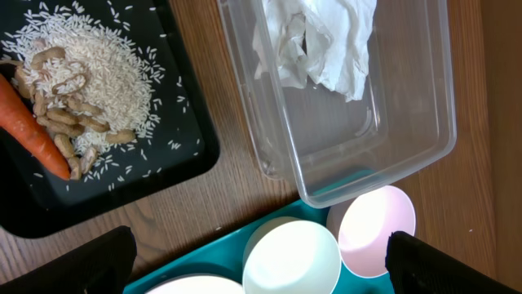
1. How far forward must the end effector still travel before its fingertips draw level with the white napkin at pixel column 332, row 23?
20.3 cm
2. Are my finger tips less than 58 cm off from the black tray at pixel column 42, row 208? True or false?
True
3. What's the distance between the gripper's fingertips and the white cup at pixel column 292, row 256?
26.9 cm
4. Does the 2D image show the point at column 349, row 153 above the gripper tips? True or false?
True
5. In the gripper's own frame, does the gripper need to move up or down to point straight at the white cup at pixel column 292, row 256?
Down
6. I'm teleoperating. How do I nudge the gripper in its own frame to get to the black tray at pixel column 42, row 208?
Left: 20.7 cm, down: 8.9 cm, forward: 12.6 cm
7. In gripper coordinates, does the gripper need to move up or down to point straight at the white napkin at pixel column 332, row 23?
Up
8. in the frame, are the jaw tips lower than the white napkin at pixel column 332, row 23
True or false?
True
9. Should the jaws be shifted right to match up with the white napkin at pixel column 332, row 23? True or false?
True
